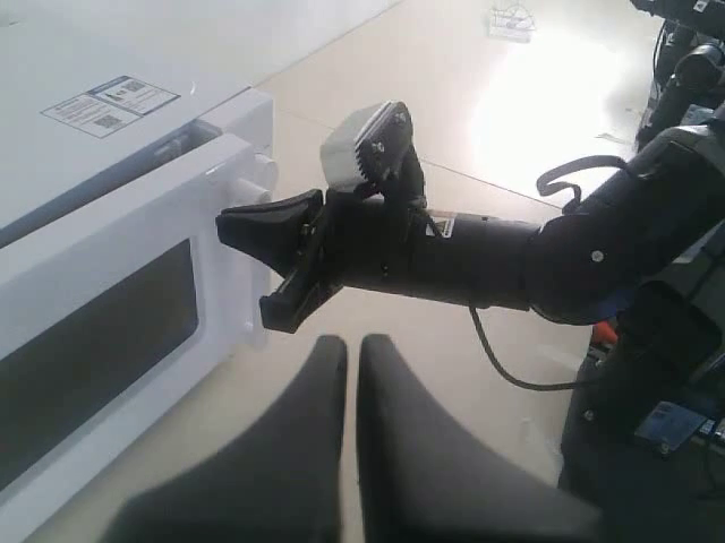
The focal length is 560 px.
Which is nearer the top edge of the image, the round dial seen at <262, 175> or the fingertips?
The round dial seen at <262, 175> is nearer the top of the image than the fingertips.
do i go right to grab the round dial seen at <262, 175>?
Nope.
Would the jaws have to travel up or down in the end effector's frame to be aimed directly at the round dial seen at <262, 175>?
Move the gripper down.
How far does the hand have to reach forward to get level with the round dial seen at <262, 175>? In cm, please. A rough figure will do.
It's 40cm.
